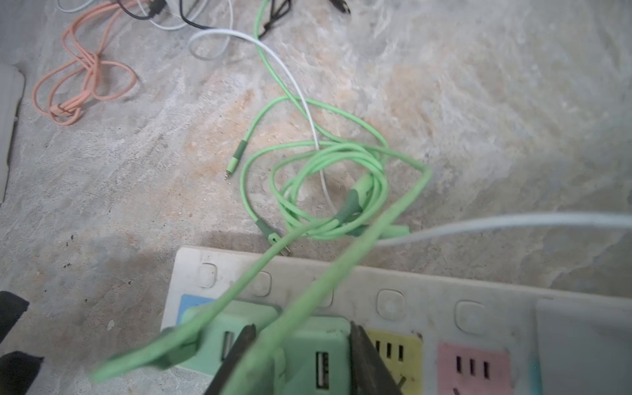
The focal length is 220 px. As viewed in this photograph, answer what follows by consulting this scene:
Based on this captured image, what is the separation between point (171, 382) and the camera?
7.10 inches

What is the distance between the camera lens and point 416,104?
185mm

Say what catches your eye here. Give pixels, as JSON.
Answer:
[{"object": "green cable", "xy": [341, 164]}, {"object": "pale green plug", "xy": [318, 338]}]

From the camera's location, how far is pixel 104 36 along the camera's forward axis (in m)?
0.29

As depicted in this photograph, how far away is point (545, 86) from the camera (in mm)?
167

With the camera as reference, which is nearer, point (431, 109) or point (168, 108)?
point (431, 109)

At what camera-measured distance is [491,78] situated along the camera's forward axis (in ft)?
0.58

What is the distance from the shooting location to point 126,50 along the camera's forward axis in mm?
281

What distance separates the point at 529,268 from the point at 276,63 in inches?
10.33

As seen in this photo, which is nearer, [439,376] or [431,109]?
[439,376]

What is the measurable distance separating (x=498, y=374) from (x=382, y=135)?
0.16 meters

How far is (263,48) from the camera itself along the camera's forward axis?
234mm

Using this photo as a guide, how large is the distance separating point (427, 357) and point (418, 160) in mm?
127

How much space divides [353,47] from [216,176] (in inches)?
6.85

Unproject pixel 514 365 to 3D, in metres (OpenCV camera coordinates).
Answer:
(0.109, 0.073, 0.113)

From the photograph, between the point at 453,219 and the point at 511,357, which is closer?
the point at 511,357

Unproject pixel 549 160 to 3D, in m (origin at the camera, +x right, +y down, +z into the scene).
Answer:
(0.172, -0.034, 0.156)

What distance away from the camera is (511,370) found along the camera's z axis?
0.11m
